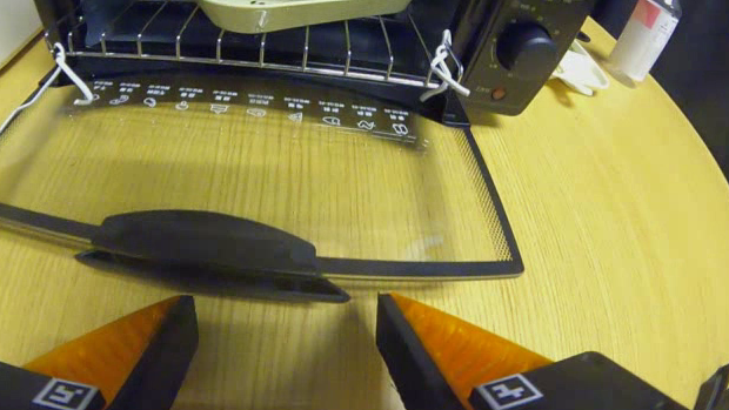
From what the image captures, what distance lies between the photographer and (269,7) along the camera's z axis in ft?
0.536

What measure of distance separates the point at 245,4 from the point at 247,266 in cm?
15.0

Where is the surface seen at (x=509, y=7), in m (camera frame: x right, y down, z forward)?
(0.087, -0.118, 0.176)

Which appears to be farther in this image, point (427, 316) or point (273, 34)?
point (273, 34)

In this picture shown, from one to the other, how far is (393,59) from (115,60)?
16.6 cm

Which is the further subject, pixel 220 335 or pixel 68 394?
pixel 220 335

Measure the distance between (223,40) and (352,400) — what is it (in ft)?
0.719

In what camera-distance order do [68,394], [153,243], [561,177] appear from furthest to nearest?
[561,177], [153,243], [68,394]

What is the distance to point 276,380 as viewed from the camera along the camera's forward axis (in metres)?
0.143

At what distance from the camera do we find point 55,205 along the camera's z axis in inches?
6.05

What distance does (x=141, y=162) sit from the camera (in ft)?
0.605

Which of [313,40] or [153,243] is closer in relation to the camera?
[153,243]

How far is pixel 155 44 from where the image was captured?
17.6cm

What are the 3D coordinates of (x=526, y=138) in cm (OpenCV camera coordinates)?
(13.0, -5.5, 28.3)

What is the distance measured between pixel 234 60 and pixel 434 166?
139 millimetres

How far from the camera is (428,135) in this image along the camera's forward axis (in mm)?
249

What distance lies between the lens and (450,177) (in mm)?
234

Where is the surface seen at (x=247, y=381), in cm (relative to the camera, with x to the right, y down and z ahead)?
(-4.3, 8.6, 13.9)

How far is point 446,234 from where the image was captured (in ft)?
0.682

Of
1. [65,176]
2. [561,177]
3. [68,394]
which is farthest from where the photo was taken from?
[561,177]

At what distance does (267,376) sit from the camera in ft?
0.468

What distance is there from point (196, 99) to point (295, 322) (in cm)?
16.4

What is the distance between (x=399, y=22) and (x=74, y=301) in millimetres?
267
